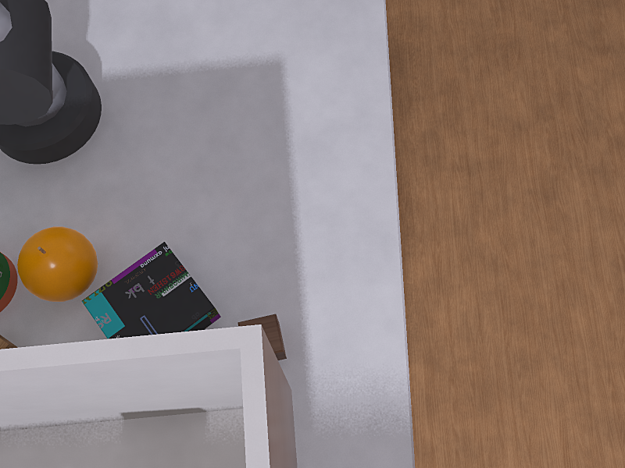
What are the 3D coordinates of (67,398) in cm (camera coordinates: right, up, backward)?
(-15.9, -10.7, -45.5)

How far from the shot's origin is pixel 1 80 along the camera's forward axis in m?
0.545

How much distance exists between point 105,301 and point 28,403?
12.8 cm

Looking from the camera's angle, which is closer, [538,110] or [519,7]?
[538,110]

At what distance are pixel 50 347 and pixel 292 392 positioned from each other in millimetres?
247

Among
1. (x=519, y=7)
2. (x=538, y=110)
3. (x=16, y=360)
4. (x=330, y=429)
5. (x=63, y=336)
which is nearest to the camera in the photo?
(x=16, y=360)

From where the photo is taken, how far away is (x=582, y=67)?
158.9 centimetres

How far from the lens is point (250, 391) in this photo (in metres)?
0.353

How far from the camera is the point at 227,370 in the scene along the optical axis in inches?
16.28

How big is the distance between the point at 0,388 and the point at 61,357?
0.070 m

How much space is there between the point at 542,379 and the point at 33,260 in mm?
1056

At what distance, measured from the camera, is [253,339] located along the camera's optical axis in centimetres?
36.2

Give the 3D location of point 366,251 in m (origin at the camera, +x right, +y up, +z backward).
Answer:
(0.047, -0.015, -0.610)

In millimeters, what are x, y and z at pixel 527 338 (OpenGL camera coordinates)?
(421, -205, -1370)

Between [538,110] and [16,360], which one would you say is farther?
[538,110]

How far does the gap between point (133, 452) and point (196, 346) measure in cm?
23.8

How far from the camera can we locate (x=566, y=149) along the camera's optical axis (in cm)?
151.6

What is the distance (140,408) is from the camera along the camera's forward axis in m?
0.517

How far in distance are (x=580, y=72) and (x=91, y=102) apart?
4.149 ft

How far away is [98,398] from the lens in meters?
0.464

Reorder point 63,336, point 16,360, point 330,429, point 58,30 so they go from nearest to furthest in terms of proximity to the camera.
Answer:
point 16,360, point 330,429, point 63,336, point 58,30

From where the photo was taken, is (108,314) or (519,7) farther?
(519,7)

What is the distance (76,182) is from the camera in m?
0.647
